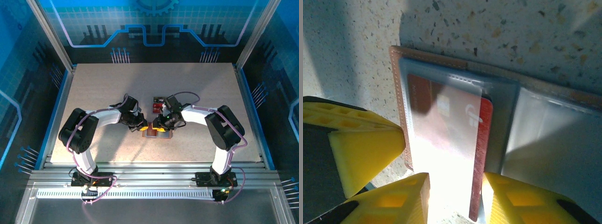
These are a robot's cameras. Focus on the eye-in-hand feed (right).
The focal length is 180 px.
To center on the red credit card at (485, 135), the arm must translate right.
